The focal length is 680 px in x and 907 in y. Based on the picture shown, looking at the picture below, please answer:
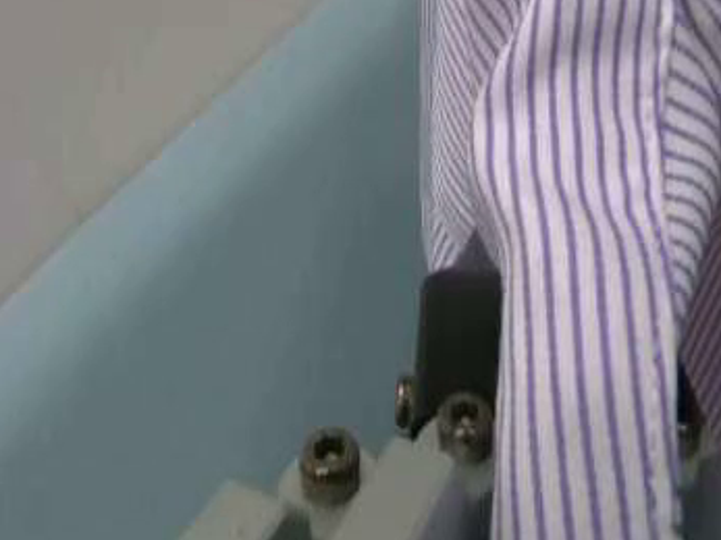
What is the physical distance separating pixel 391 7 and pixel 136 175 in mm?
278

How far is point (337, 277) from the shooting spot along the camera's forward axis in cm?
62.7

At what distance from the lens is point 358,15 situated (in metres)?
0.664

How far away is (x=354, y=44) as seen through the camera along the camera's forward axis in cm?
65.1

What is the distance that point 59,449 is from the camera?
48.9 centimetres

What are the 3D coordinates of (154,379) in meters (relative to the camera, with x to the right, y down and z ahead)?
(-0.151, 0.061, 0.529)

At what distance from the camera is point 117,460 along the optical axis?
51.3cm

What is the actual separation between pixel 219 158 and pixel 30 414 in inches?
7.82

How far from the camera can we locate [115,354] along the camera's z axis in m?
0.513

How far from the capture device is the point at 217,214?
56.0 centimetres

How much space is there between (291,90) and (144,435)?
0.832 ft

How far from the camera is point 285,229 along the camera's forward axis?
0.593m

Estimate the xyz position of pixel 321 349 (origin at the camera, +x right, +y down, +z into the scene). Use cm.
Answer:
(-3.4, 5.4, 62.1)

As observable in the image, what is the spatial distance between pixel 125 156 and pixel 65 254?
0.073 m

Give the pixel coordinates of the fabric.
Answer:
[576, 383]
